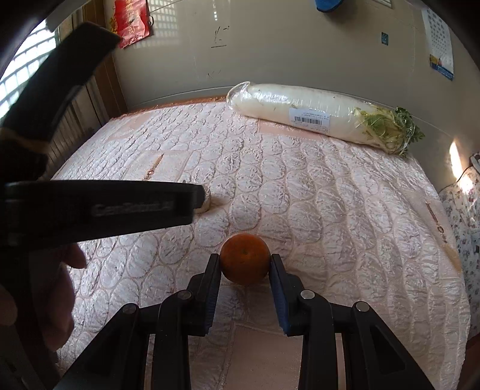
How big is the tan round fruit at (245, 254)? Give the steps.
Physical size ≈ 3.3 cm
Endpoints: (245, 233), (245, 285)
Size in the image = 285 - 233 = 52 px
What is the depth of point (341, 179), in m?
0.19
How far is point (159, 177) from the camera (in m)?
0.22
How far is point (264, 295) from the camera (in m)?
0.12
